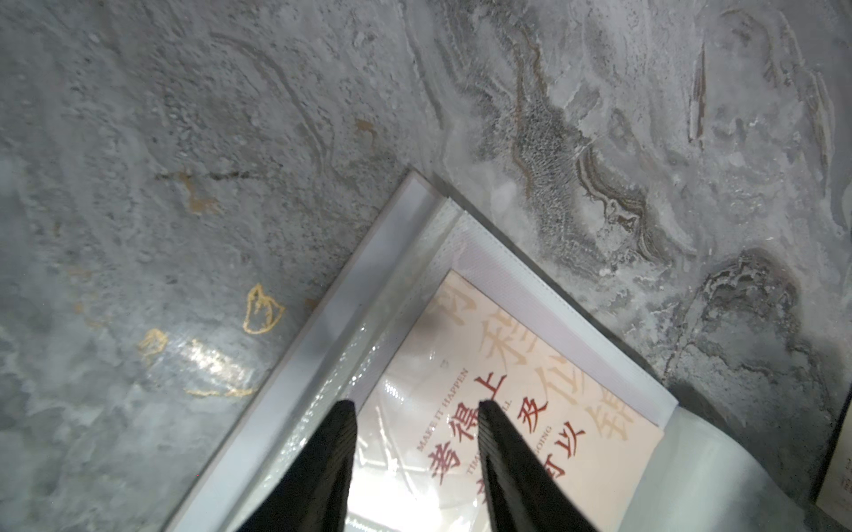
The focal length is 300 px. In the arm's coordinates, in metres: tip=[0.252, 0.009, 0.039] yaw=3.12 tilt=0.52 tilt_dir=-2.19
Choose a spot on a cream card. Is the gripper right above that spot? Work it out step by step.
Cream card: pixel (468, 355)
Going straight down, the gripper lands at: (402, 388)
Error right in the image ≈ 0.028 m
Error up in the image ≈ 0.009 m
Image right, in the arm's axes = (cos(yaw), sin(yaw)) = (cos(3.12), sin(3.12)) = (-1.000, 0.022)
Image up, in the arm's axes = (-sin(yaw), cos(yaw)) = (-0.022, -1.000)
Move = error right × image right + error up × image up = 0.028 × (-1.000, 0.022) + 0.009 × (-0.022, -1.000) = (-0.028, -0.008) m
Goal = tip + move = (0.252, 0.009) + (-0.028, -0.008) = (0.224, 0.001) m
Length of the move = √((-0.028)² + (-0.008)²) = 0.029 m
Lined up (within 0.02 m)? 0.029 ≥ 0.02, so no
